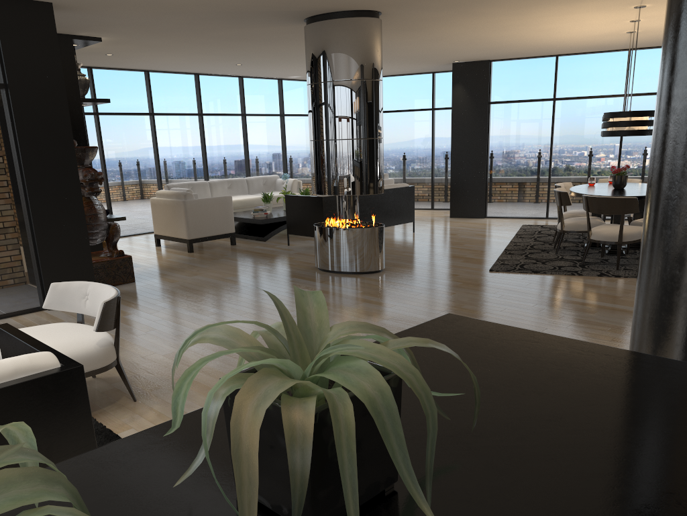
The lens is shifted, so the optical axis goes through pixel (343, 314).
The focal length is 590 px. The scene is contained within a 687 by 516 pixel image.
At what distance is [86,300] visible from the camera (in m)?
3.72

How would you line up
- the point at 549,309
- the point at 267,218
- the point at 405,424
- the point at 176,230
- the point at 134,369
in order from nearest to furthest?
1. the point at 405,424
2. the point at 134,369
3. the point at 549,309
4. the point at 176,230
5. the point at 267,218

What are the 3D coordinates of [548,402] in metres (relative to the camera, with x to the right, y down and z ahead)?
(0.32, 0.14, 0.92)

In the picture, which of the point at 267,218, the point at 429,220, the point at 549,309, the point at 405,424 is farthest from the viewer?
the point at 429,220

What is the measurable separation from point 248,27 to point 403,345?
6953mm

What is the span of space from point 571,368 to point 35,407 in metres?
1.73

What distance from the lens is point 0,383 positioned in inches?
76.1

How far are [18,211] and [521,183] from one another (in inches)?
325

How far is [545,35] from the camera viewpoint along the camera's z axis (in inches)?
314

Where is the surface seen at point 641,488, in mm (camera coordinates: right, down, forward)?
(347, 203, 692)

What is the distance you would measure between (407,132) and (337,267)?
6.65 meters

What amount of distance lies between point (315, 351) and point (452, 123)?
10.9m

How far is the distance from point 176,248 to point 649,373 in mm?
8520

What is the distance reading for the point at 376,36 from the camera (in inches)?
241

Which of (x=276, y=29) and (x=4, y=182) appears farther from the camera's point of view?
(x=276, y=29)

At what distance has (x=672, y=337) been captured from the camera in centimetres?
196

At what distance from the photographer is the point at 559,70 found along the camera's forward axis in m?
9.99

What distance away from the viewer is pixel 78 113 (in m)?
6.95

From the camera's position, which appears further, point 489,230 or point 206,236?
point 489,230

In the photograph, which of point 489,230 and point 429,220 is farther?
point 429,220

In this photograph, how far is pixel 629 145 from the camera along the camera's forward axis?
9893 mm

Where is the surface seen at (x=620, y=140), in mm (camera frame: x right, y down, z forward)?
(4625, -2898, 9873)

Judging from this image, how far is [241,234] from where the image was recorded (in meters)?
9.62
